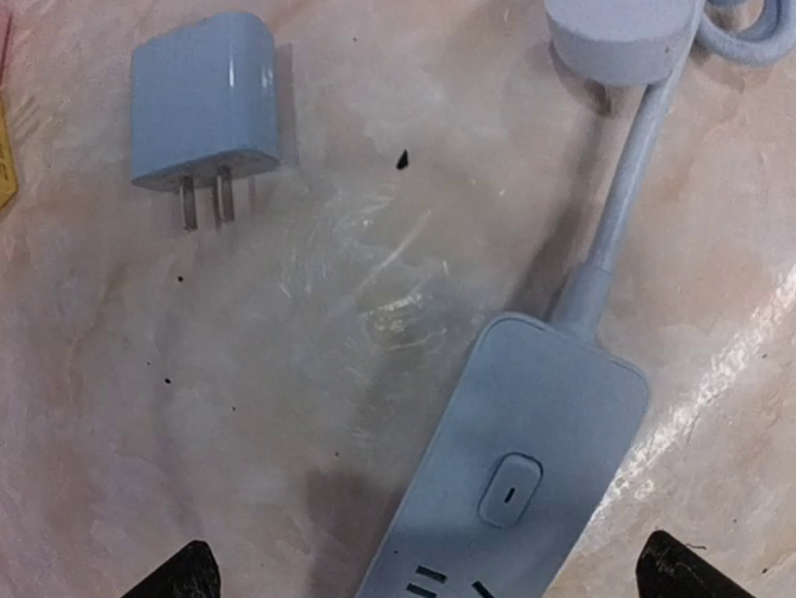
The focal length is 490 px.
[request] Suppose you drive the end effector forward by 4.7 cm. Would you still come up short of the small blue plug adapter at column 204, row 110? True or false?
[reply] true
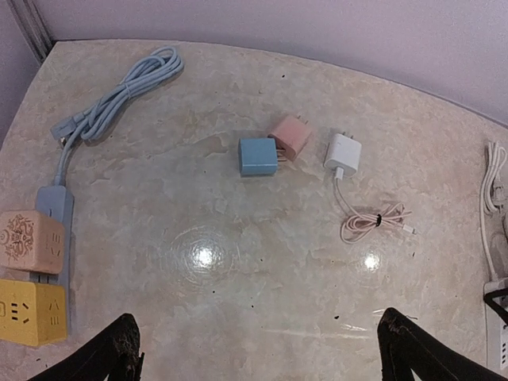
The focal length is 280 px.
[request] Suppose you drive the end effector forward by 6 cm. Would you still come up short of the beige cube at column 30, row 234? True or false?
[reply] true
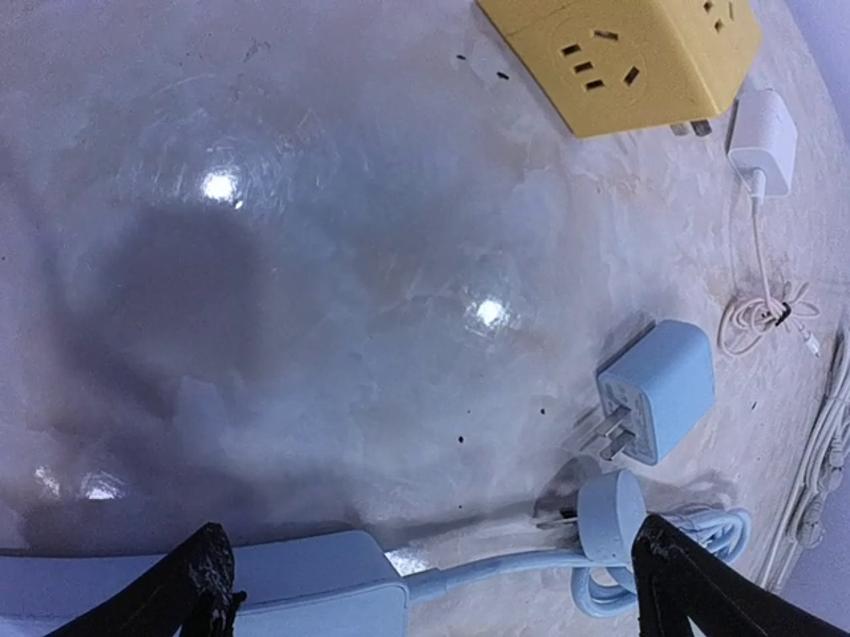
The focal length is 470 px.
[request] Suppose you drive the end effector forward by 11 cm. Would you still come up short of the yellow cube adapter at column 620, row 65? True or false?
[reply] false
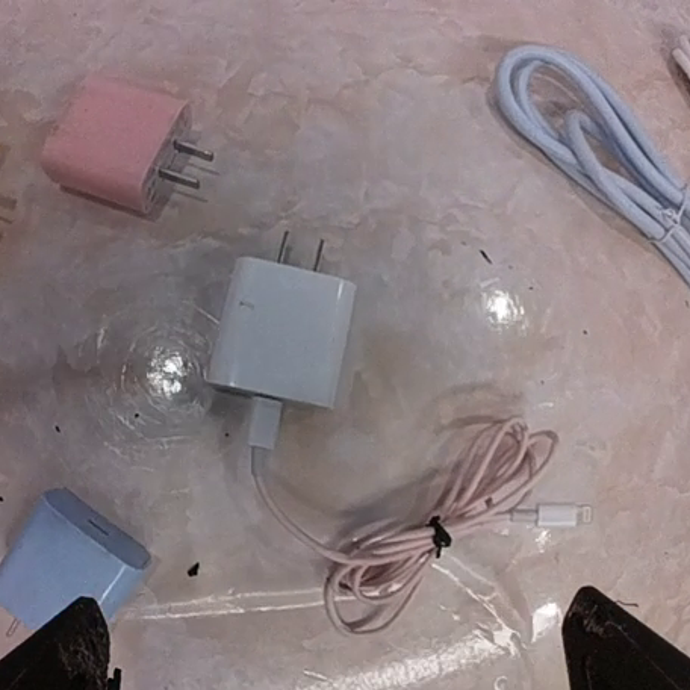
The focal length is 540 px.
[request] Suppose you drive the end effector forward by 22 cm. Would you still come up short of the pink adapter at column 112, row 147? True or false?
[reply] false
